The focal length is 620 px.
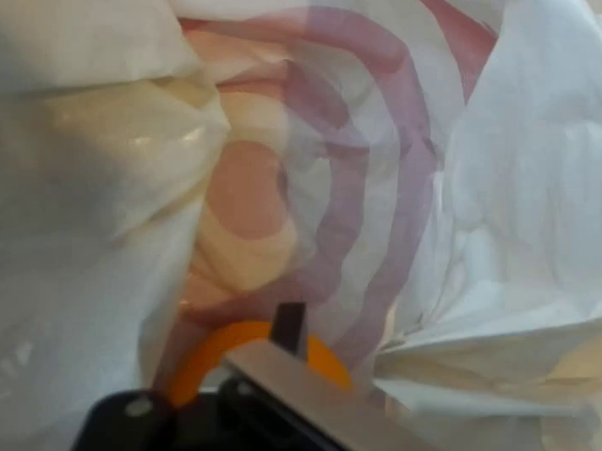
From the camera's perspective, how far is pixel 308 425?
0.092m

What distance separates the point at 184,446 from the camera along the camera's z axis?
106 millimetres

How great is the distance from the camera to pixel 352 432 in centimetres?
8.8

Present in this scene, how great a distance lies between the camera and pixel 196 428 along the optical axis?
0.108 meters

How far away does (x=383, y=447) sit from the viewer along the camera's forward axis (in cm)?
8.5
